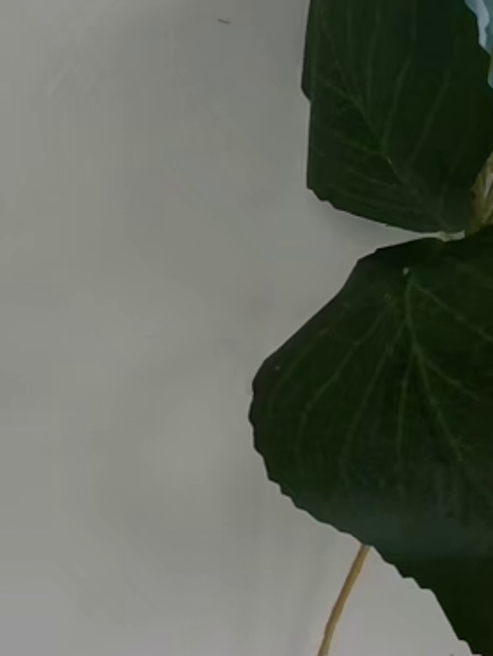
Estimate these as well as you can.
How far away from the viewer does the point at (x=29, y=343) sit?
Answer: Maybe 7.8 inches.
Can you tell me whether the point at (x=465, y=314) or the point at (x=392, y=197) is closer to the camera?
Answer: The point at (x=465, y=314) is closer to the camera.
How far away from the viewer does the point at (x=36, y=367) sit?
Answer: Depth: 7.9 inches.
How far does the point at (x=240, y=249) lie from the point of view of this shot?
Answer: About 7.9 inches from the camera.
